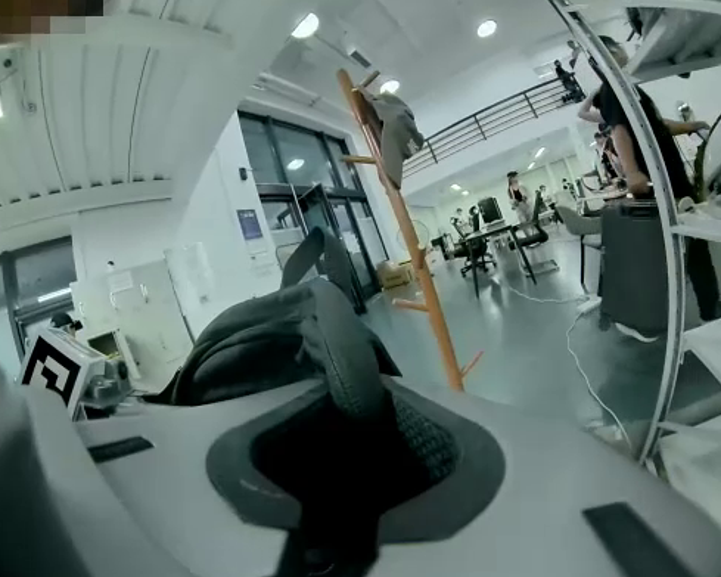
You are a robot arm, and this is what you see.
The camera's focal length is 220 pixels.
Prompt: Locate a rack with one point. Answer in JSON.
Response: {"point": [410, 239]}

